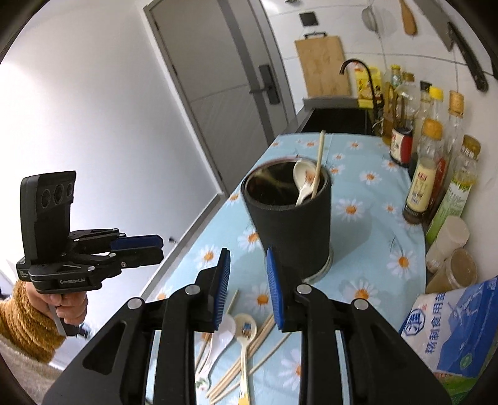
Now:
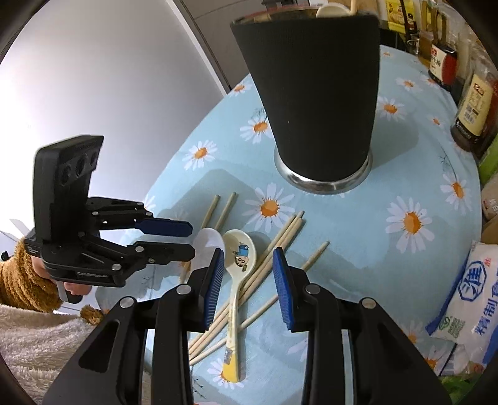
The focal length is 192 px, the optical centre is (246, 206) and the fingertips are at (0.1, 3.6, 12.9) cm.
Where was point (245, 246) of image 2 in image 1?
[248, 324]
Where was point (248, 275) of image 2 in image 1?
[252, 341]
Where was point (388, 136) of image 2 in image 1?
[346, 236]
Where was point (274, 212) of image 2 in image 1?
[266, 302]
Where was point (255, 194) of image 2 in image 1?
[252, 290]
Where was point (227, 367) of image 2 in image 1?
[242, 401]
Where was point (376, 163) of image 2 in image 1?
[335, 260]
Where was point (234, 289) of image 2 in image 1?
[243, 350]
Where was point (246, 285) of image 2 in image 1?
[251, 347]
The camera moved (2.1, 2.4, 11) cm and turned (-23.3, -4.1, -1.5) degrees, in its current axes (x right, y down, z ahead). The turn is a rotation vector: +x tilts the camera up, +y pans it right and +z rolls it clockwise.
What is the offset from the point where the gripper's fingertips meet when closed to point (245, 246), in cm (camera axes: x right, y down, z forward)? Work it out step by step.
Match in image 1: (248, 324)
Lens distortion: too large to triangulate
Estimated depth ≈ 18.2 cm
Right of the camera = (x − centre x) × depth ÷ focal length = (245 − 246) × 18.2 ÷ 192 = -0.1 cm
Down from the camera = (y − centre y) × depth ÷ focal length = (246 − 206) × 18.2 ÷ 192 = 3.8 cm
From the fingertips = (right, down, depth) − fingertips = (-0.1, 3.8, 18.2) − (0.1, 3.6, 12.9) = (-0.2, 0.2, 5.3) cm
Would closing now pinch that exact spot? no
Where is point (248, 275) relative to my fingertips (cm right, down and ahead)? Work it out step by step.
Match in image 1: (252, 341)
Lens distortion: too large to triangulate
Estimated depth ≈ 17.2 cm
Right of the camera ≈ 0.1 cm
Down from the camera ≈ 6.5 cm
From the fingertips = (right, down, depth) − fingertips = (0.1, 6.5, 17.2) − (0.1, 3.6, 12.9) = (0.0, 2.9, 4.3) cm
Would closing now pinch that exact spot? no
